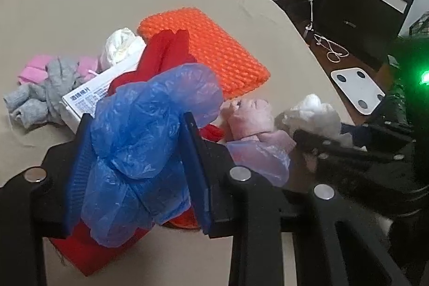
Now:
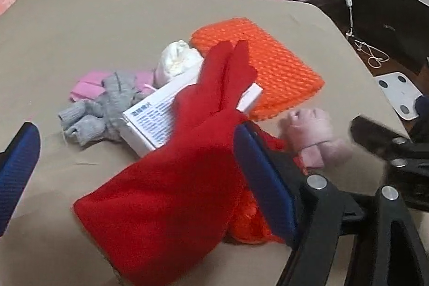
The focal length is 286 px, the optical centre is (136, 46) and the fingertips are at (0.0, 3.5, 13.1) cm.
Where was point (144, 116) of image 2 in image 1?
[82, 101]
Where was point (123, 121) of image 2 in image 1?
[62, 105]
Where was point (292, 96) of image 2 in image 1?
[235, 86]
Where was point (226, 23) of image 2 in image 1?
[175, 12]
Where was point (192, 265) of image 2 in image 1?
[128, 246]
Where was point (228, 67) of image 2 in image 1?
[166, 56]
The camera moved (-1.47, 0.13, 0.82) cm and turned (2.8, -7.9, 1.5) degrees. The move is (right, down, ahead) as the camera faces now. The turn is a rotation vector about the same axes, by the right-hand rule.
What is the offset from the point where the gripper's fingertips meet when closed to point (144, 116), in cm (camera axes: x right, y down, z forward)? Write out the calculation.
In image 1: (82, 101)
Lens distortion: small
With the camera's turn undone = (82, 101) rotated by (-2.8, 7.9, -1.5) degrees = (123, 116)
Parallax in x = 123 - 144 = -21 px
Pixels from centre = 123 - 136 = -13 px
Depth = (focal length * move right - pixels from centre * move ahead) / parallax = (286 * (-1.47) - (-13) * 0.82) / (-21) = (-420.42 - (-10.66)) / (-21) = -409.76 / (-21) = 19.5 cm
Right of the camera = (x - centre x) * depth / focal length = (144 - 136) * 19.5 / 286 = 0.5 cm
Down from the camera = (y - centre y) * depth / focal length = (116 - 46) * 19.5 / 286 = 4.8 cm
Offset = (right, down, depth) - fingertips = (0.5, 4.8, 19.5) - (0.0, 3.5, 13.1) = (0.5, 1.3, 6.4) cm
Would the fingertips close on that exact spot? no
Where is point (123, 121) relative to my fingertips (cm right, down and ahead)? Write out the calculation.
In image 1: (62, 105)
Lens distortion: too large to triangulate
Depth: about 18.6 cm
Right of the camera = (x - centre x) * depth / focal length = (123 - 136) * 18.6 / 286 = -0.8 cm
Down from the camera = (y - centre y) * depth / focal length = (121 - 46) * 18.6 / 286 = 4.9 cm
Offset = (right, down, depth) - fingertips = (-0.8, 4.9, 18.6) - (0.0, 3.5, 13.1) = (-0.8, 1.4, 5.5) cm
Would the fingertips close on that exact spot? no
